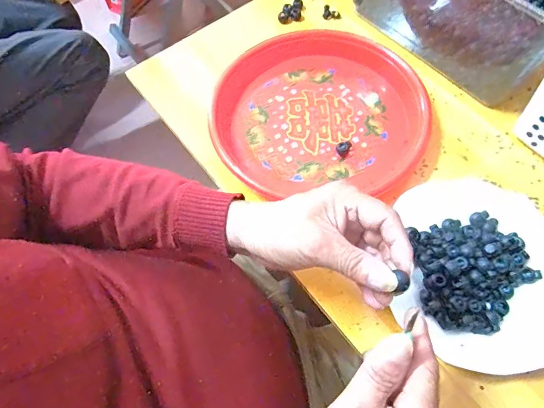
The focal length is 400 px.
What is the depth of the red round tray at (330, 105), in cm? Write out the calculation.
Edge pixels: (209, 115), (432, 115)
True span ≈ 27.2 cm
Span in pixels = 432 − 209 = 223 px
Depth = focal length × true span / span in pixels = 400 × 27.2 / 223 = 48.8 cm
